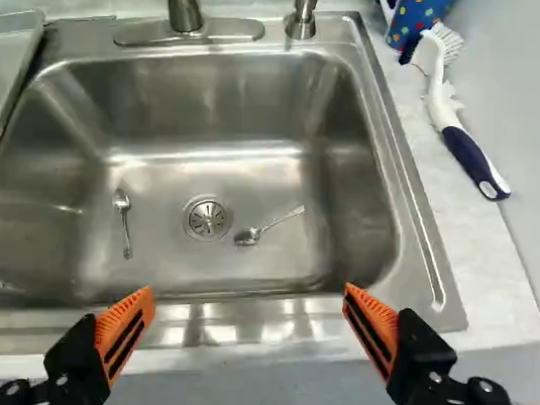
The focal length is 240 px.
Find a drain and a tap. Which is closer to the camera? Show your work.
Drain: at (206, 219), depth ~ 53.5 cm
Tap: at (186, 5), depth ~ 36.1 cm
Depths: 36.1 < 53.5
Closer: tap
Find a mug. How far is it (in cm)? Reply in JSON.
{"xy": [424, 12], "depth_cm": 34.2}
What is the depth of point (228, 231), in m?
0.524
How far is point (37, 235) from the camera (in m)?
0.392
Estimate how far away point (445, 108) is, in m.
0.333
